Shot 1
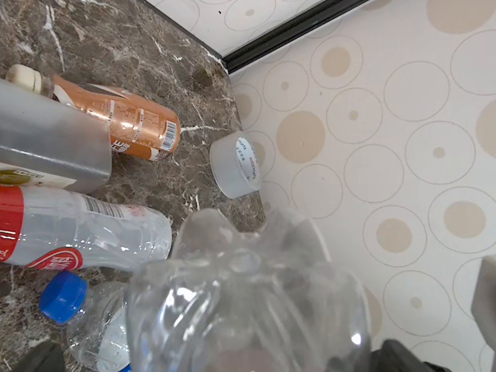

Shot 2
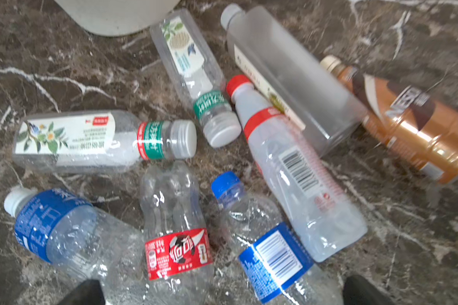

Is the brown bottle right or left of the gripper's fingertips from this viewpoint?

right

